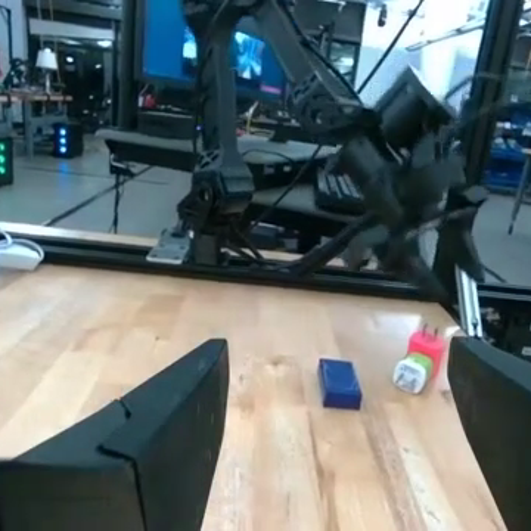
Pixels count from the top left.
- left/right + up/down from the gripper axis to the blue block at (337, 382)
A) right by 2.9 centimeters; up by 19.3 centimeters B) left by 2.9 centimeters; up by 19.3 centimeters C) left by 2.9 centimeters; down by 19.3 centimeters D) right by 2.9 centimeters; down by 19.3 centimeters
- D
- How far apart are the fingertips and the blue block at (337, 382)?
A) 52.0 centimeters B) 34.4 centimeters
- B
